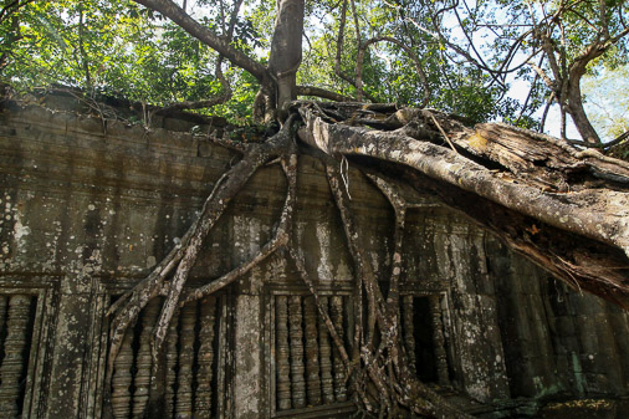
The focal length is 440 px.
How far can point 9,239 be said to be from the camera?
10.9ft

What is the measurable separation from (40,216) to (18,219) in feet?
0.43

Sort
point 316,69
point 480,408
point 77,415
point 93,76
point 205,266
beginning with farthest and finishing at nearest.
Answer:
point 316,69, point 93,76, point 480,408, point 205,266, point 77,415

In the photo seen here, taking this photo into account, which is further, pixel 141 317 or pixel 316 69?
pixel 316 69

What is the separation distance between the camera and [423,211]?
4971mm

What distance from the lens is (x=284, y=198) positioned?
4215mm

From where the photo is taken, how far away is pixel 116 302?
337 cm

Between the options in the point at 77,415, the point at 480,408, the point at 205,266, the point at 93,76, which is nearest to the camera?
the point at 77,415

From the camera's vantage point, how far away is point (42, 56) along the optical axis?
8.66 metres

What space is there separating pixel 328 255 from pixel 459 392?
2.06 metres

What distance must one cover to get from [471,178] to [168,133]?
8.66 feet

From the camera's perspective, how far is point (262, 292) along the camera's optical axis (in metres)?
3.99

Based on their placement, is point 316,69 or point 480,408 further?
point 316,69

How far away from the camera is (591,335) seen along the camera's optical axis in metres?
4.99

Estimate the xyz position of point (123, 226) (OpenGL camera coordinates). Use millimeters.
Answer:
(-1493, -142, -3677)

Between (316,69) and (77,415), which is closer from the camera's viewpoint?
(77,415)

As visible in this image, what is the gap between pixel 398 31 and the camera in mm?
7394

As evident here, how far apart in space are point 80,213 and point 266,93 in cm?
270

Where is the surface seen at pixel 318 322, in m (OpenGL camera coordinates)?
(0.06, -1.08, -4.20)

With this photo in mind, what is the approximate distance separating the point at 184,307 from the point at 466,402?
3.05 meters

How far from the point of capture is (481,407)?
458 centimetres

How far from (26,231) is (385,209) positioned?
3.17 meters

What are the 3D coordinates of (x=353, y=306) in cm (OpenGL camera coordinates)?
(40, -96, -433)
